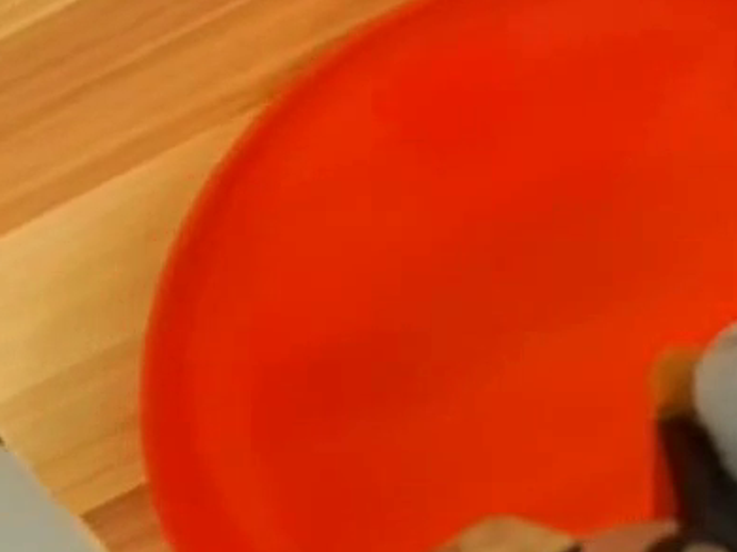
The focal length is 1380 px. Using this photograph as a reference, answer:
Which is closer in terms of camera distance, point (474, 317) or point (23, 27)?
point (23, 27)

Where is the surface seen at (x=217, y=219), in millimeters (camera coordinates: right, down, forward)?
(-26, -10, 253)

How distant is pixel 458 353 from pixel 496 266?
0.020 meters

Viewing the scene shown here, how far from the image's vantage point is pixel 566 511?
0.294 metres

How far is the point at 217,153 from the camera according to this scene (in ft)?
0.849

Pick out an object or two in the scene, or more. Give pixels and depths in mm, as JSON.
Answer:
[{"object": "orange plate", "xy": [517, 232], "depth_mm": 268}]

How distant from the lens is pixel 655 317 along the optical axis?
0.277 metres

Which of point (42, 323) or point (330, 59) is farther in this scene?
point (42, 323)

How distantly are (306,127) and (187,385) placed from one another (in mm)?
56

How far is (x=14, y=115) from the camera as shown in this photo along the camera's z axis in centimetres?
25.4

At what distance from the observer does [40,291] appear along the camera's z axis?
26.8 centimetres

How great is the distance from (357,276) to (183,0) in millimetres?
60

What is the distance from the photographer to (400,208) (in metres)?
0.263

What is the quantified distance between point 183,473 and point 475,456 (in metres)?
0.059

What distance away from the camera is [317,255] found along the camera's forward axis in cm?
26.6

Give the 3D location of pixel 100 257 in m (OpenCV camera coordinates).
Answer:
(-0.049, -0.003, 0.266)

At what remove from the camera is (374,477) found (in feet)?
0.945
